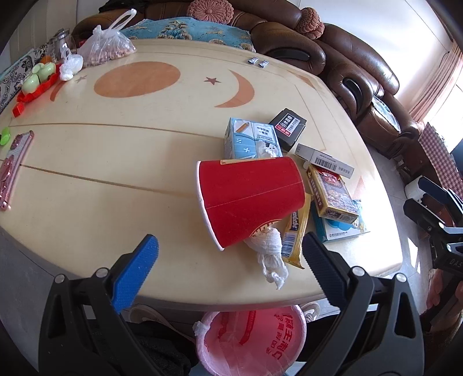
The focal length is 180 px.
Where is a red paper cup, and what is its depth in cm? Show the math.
Position in the image: (243, 196)
Edges: (201, 209), (298, 170)
Size in the image = √((298 − 201)² + (209 − 170)²) = 105 px
True size ≈ 8.6 cm
Distance from the camera = focal length × true size ÷ size in the image = 180 × 8.6 ÷ 105 = 14.7 cm
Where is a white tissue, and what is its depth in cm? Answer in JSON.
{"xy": [266, 243], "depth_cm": 16.0}
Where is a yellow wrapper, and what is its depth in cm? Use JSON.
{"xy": [295, 231], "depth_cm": 18.3}
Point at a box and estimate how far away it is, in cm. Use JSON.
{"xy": [332, 197], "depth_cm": 19.7}
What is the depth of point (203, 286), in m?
0.16
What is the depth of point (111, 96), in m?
0.26
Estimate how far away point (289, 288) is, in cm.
17.4
